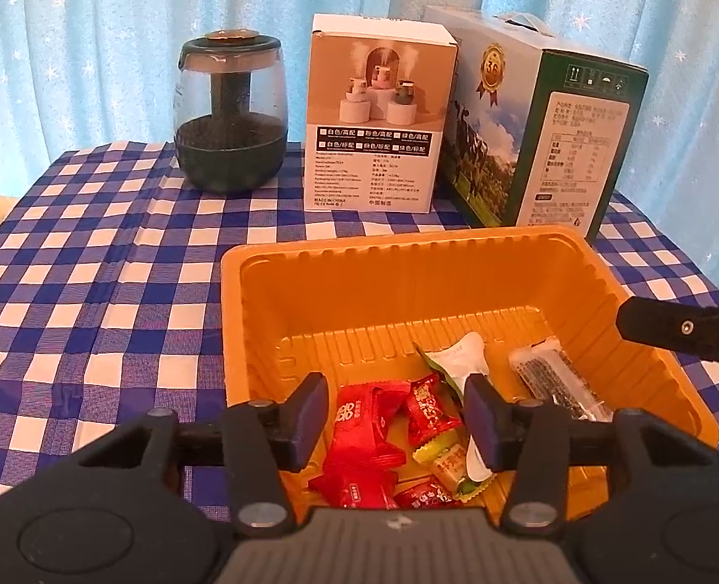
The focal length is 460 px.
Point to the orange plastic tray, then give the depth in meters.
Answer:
[411,263], 0.325 meters

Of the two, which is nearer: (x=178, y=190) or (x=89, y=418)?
(x=89, y=418)

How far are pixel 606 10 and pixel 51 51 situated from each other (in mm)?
973

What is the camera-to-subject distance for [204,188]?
478 mm

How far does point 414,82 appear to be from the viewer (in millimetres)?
393

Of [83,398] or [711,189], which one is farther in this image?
[711,189]

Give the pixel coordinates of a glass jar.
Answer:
[232, 118]

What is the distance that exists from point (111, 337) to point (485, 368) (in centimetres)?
27.3

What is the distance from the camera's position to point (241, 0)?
1.946 feet

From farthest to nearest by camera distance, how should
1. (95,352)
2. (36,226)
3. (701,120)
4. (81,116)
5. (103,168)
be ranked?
1. (81,116)
2. (701,120)
3. (103,168)
4. (36,226)
5. (95,352)

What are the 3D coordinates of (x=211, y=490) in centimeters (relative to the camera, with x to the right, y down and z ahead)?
(-8.7, 11.5, 24.2)

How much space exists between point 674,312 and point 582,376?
0.604 ft

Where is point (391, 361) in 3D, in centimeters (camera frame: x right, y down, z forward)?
(2.2, 4.9, 32.5)

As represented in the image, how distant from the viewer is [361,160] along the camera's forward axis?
0.44 metres

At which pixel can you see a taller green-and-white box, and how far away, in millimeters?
(541, 127), 348 millimeters

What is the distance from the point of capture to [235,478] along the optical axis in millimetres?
72

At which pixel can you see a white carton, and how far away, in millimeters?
(377, 118), 414 millimeters

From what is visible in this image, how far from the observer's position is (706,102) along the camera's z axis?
0.59 meters

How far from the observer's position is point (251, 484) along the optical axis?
0.07 metres

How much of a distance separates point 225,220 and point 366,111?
175mm

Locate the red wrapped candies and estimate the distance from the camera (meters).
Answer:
[371, 436], 0.250 meters

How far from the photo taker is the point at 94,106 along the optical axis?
753mm

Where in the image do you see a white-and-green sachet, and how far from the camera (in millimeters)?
(460, 359), 305 millimeters
